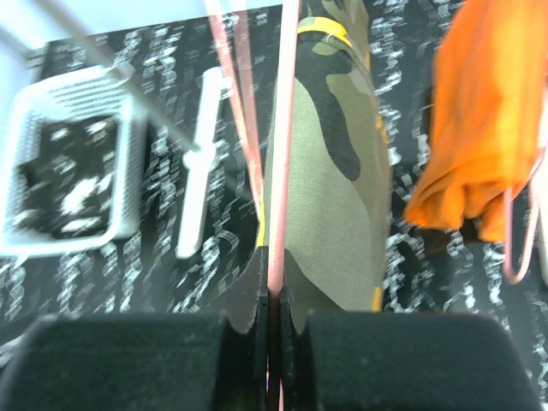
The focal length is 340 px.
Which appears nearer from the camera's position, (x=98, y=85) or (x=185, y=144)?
(x=185, y=144)

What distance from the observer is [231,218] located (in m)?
0.600

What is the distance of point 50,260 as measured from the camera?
678 mm

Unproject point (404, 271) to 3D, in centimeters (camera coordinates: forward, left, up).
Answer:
(50.6, -19.3, -9.4)

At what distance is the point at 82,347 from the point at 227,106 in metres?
0.674

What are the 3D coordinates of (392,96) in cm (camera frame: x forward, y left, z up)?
(58.2, -20.1, 19.7)

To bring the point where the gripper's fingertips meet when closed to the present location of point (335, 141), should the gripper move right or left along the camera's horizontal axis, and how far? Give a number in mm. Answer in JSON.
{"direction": "right", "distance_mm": 34}

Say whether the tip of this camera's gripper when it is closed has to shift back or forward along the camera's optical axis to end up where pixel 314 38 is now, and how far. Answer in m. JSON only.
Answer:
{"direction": "forward", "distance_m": 0.052}

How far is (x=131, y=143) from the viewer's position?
0.594m

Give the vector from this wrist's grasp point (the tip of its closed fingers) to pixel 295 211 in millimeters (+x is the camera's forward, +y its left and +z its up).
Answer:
(14, -11, 18)

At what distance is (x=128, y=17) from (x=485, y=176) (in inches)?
32.25

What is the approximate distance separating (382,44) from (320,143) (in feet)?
1.758

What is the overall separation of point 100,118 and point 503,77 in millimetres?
574

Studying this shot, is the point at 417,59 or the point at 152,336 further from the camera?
the point at 417,59

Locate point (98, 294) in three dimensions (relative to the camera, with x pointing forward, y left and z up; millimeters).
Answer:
(629, 338, -162)

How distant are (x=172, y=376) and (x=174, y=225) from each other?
24.58 inches

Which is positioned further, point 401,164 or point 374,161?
point 401,164

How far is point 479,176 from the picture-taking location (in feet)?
0.971

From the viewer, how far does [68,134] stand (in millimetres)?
593

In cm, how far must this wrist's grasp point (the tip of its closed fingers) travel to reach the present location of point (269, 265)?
3.7

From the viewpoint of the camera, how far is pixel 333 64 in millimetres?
198

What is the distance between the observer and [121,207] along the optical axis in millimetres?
548

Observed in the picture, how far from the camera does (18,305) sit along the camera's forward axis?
2.199ft

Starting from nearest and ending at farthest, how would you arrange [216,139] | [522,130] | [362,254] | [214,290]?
[362,254] < [522,130] < [214,290] < [216,139]

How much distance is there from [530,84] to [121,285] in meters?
0.660

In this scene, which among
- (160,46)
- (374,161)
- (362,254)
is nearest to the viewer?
(362,254)

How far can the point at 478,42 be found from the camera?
339 millimetres
